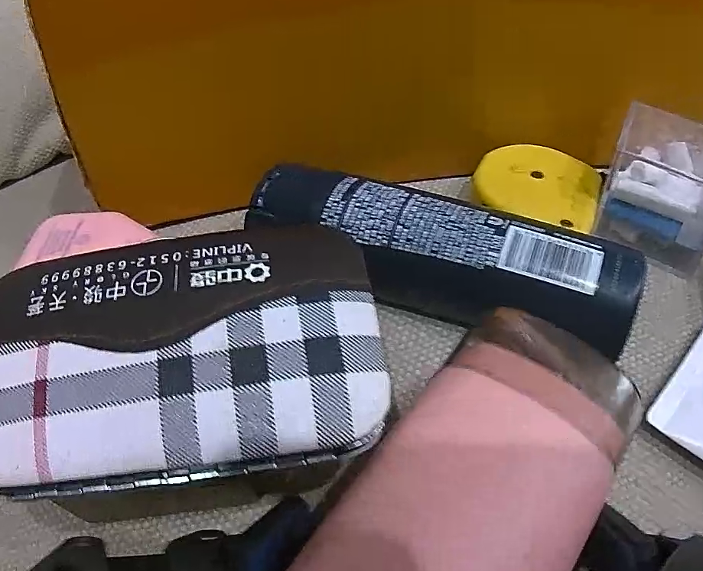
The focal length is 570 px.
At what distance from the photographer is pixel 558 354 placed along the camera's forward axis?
0.369ft

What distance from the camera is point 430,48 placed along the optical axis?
0.179 metres

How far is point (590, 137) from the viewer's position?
209 mm

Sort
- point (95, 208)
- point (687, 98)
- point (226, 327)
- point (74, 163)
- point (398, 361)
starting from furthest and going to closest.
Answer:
point (74, 163), point (95, 208), point (687, 98), point (398, 361), point (226, 327)

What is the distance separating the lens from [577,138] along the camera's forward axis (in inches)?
8.25

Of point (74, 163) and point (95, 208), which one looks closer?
point (95, 208)

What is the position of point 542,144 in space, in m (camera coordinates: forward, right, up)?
(0.211, 0.073, 0.058)

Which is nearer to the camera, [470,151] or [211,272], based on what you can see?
[211,272]

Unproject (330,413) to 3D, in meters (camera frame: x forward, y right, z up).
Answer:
(0.107, -0.004, -0.024)

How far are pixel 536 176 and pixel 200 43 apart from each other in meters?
0.130

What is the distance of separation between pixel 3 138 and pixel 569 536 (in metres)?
0.332

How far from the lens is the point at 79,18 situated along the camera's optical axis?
0.511 feet

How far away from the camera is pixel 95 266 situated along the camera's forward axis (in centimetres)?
12.7

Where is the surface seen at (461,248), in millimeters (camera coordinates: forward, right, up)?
(165, 32, 11)

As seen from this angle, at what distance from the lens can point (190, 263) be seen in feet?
0.413

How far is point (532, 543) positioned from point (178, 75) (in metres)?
0.174

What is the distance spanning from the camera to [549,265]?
0.509 feet

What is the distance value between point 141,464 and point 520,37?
17.1cm

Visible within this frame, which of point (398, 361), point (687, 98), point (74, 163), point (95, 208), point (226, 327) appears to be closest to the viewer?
point (226, 327)

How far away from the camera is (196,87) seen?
0.182 m

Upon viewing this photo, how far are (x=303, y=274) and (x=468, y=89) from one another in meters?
0.110
